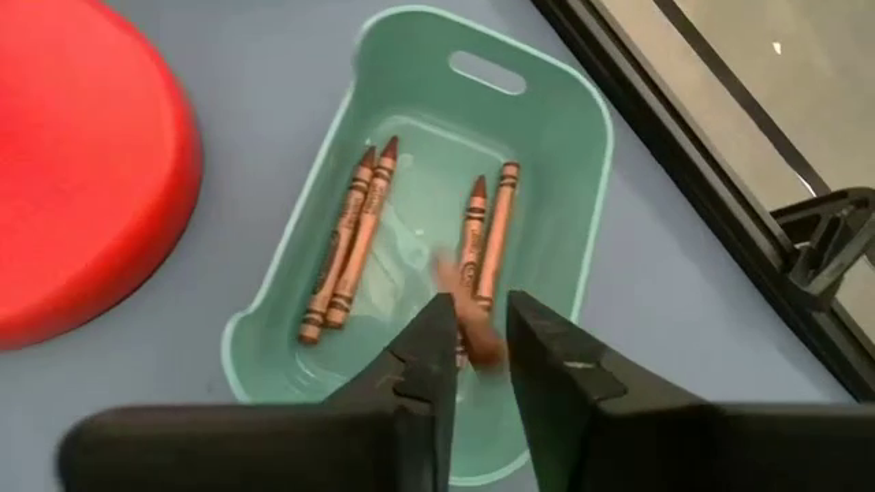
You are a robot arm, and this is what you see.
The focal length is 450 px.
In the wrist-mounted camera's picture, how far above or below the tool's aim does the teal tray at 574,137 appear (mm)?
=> 32 up
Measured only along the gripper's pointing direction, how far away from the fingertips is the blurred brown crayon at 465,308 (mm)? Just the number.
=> 76
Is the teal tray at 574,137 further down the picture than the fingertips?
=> no
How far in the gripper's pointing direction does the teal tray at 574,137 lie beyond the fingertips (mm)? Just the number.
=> 95
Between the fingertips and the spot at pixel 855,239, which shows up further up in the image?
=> the spot at pixel 855,239
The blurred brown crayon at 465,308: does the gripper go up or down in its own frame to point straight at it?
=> down
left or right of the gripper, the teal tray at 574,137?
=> right
